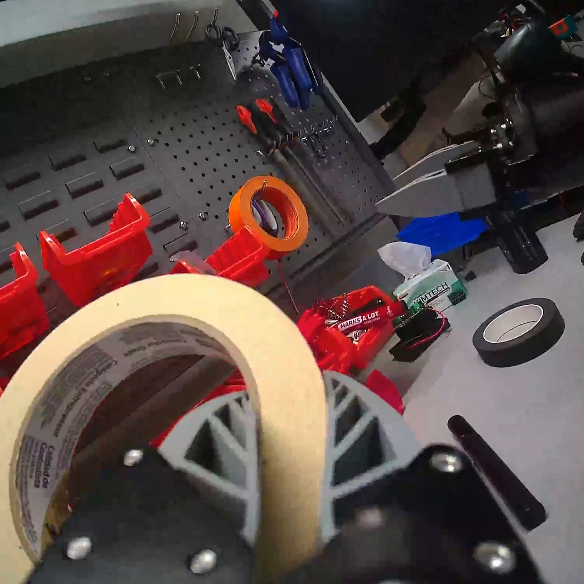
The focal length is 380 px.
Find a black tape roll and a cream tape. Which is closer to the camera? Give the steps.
Black tape roll: pixel (528, 327), depth ≈ 43.5 cm
Cream tape: pixel (107, 340), depth ≈ 13.1 cm
Depths: 13.1 < 43.5
Closer: cream tape
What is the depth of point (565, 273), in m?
0.53
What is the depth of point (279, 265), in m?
0.67
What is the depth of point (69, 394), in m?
0.13
